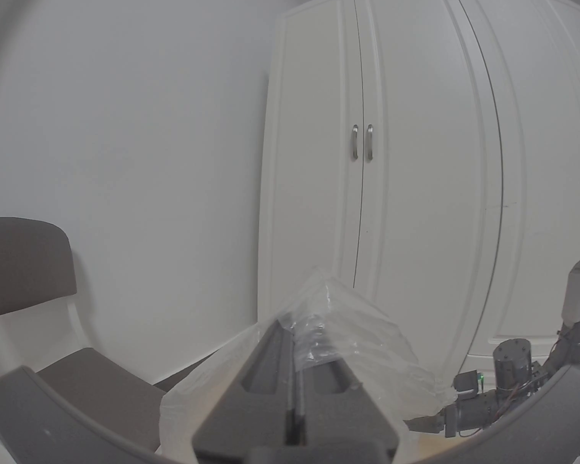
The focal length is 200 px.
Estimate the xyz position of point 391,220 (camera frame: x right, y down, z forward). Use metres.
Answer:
(0.288, -0.028, 0.520)

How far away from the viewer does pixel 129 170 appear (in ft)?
1.67

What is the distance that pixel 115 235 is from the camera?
1.658 feet

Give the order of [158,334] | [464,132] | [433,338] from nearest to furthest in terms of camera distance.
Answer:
[464,132]
[433,338]
[158,334]

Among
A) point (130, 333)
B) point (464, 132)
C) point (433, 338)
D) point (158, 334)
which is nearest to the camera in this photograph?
point (464, 132)

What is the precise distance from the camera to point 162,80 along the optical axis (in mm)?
509

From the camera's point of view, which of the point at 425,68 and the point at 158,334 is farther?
the point at 158,334

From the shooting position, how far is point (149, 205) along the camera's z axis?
59.4 cm

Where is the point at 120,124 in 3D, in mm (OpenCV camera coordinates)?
(-538, -325, 446)

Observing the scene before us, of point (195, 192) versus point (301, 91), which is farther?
point (195, 192)

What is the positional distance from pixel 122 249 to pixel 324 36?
1.06 metres

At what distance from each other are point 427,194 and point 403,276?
0.24 m

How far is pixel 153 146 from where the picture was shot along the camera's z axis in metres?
0.56

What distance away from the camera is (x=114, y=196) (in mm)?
485

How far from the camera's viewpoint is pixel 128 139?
0.48 metres

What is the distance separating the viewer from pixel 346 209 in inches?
23.21

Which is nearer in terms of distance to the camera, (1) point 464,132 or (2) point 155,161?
(1) point 464,132

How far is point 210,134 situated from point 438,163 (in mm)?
834

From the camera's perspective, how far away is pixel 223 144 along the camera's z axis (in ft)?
2.66

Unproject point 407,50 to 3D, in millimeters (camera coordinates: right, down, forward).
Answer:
(369, -559, 401)

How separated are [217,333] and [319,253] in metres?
0.71

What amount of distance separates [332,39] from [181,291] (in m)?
1.16

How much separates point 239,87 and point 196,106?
11.20 inches
